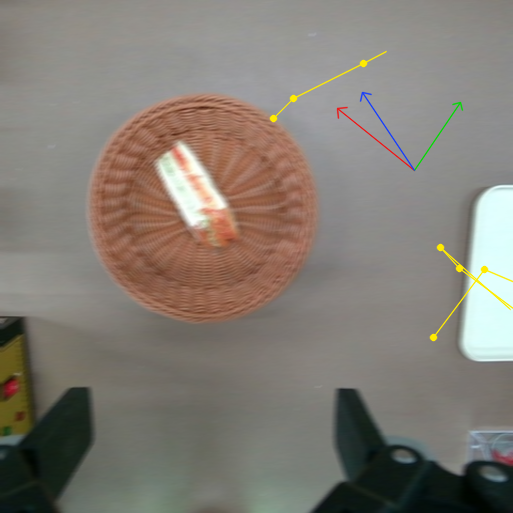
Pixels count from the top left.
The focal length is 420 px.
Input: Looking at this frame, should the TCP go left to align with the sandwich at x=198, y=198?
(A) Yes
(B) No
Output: A
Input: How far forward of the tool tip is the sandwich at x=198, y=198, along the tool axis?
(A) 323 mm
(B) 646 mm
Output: A
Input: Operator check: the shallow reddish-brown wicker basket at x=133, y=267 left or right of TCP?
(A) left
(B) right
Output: A
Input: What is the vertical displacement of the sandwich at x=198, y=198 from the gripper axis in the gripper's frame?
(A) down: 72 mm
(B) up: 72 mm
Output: B
